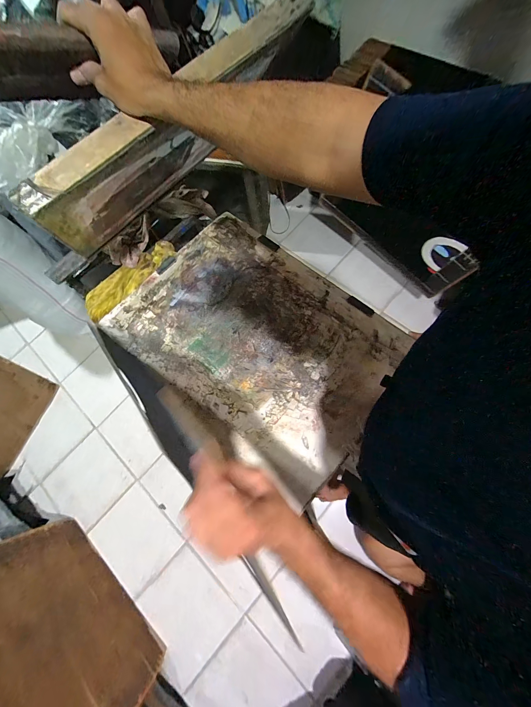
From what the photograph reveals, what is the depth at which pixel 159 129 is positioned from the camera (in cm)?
37.8

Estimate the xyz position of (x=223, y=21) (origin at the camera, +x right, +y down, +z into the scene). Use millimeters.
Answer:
(-182, -1432, 1125)

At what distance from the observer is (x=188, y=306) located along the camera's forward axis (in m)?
0.81

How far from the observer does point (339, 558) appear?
29.9 cm

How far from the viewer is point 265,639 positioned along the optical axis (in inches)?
46.61

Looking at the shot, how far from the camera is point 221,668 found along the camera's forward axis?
3.797ft

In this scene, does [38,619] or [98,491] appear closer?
[38,619]

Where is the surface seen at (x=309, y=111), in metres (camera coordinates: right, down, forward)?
(0.041, -0.224, 0.242)

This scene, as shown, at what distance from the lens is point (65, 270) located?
28.78 inches

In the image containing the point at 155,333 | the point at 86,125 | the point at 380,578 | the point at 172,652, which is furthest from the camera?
the point at 172,652

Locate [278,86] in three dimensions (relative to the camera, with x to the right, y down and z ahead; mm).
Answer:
(12, -262, 257)

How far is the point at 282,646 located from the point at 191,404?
131.1cm

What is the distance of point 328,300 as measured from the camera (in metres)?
0.78

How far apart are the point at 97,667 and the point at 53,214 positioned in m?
1.50

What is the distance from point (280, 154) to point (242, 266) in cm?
57.2

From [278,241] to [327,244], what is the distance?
326 mm

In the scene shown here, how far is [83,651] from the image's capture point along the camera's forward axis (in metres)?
0.95

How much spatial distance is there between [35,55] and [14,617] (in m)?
1.48

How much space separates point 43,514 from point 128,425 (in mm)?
628

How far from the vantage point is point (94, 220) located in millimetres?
503

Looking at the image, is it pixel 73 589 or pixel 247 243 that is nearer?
pixel 247 243

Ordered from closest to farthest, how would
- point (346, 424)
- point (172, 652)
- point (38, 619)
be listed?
1. point (346, 424)
2. point (38, 619)
3. point (172, 652)

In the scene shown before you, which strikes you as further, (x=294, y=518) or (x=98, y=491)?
(x=98, y=491)
